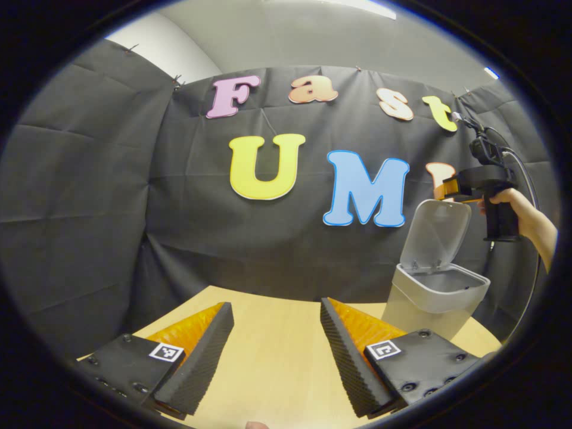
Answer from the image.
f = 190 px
the spot at (283,360) depth (from camera) - 36.5 centimeters.
the spot at (146,270) depth value - 84.6 centimeters.
the spot at (227,170) camera distance - 80.9 centimeters.
distance from camera to the spot at (192,311) - 56.0 centimeters.
the spot at (252,78) camera distance - 81.3 centimeters.
distance between the spot at (283,360) and the spot at (227,170) - 84.4 centimeters.
est. distance the spot at (192,311) to the spot at (252,78) - 133.0 centimeters.
estimated 3D distance, the spot at (270,301) to the spot at (172,179) - 83.4 centimeters.
